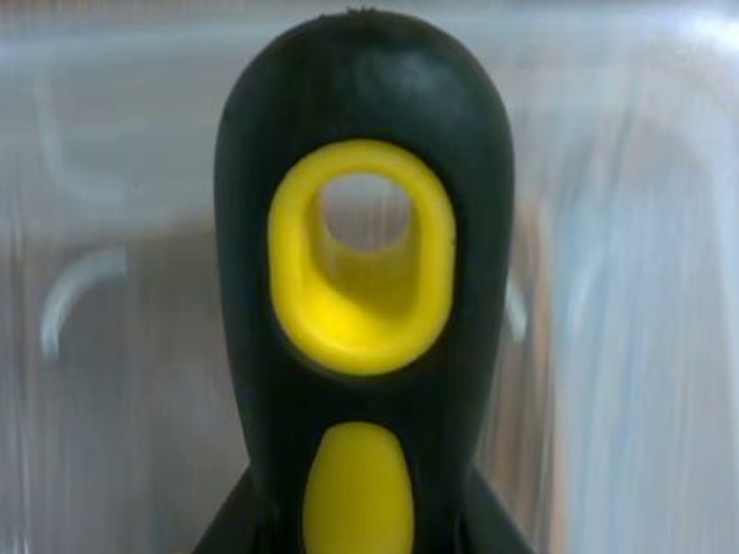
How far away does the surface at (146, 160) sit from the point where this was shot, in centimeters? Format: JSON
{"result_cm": 17.2}
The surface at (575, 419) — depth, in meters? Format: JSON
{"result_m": 0.159}
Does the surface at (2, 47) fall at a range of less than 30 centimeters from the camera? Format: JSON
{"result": true}
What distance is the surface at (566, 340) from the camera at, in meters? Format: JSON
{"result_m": 0.159}
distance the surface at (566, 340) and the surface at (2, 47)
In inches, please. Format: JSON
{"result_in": 7.7}
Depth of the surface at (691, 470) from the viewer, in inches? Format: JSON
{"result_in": 6.1}
